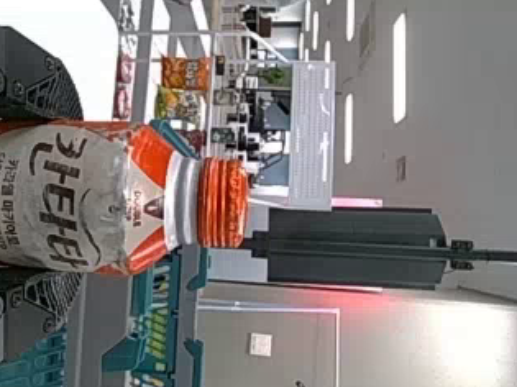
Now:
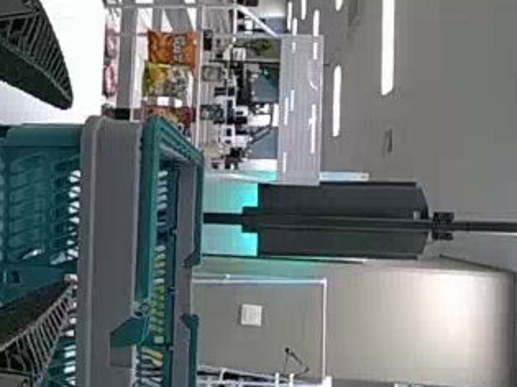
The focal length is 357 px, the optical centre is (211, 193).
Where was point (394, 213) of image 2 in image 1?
[409, 241]
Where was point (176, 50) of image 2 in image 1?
[189, 74]
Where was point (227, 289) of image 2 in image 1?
[235, 316]
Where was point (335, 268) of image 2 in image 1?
[348, 297]
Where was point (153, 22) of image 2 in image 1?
[168, 48]
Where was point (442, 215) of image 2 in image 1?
[460, 243]
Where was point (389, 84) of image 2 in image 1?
[401, 113]
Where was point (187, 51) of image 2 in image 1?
[200, 76]
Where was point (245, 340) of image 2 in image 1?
[253, 371]
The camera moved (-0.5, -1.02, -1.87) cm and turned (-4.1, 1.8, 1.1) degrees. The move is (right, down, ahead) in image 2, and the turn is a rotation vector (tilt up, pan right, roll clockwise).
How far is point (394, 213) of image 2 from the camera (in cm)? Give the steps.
In image 1: (409, 241)
Lens distortion: small
With the camera's turn undone = (409, 241) rotated by (4.1, -1.8, -1.1) degrees = (394, 211)
Shift in y = 211 − 213 = -2 px, too small to triangulate
Estimated depth ≈ 146.3 cm
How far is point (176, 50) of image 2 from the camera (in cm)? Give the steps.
In image 1: (189, 74)
Lens distortion: small
With the camera's turn undone = (189, 74) rotated by (4.1, -1.8, -1.1) degrees = (174, 45)
Shift in y = 45 − 50 = -5 px, too small to triangulate
Estimated depth ≈ 163.8 cm
